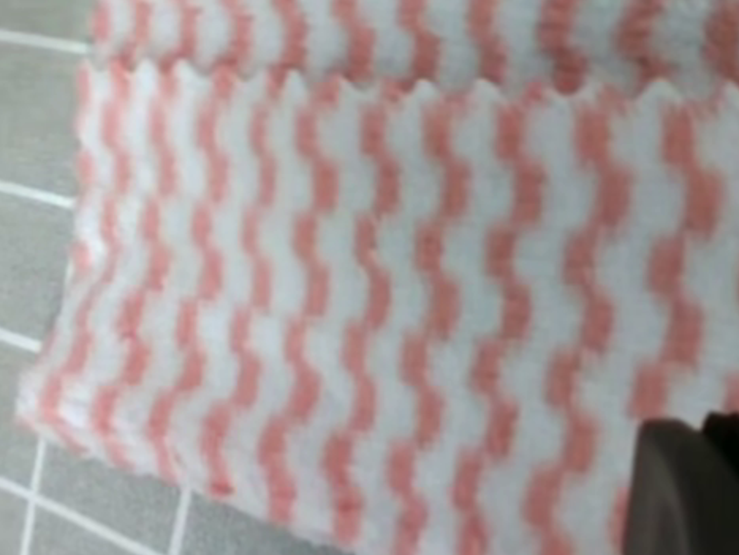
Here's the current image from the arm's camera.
### Work out how far pixel [575, 207] is from the camera's viewpoint. Roughly is fine.
~7 inches

### Work out how far pixel [587, 419] is from the camera's viewpoint. Roughly is fine.
~7 inches

### Work out how far pixel [0, 448] is from the camera's viewpoint. Roughly is fine.
~10 inches

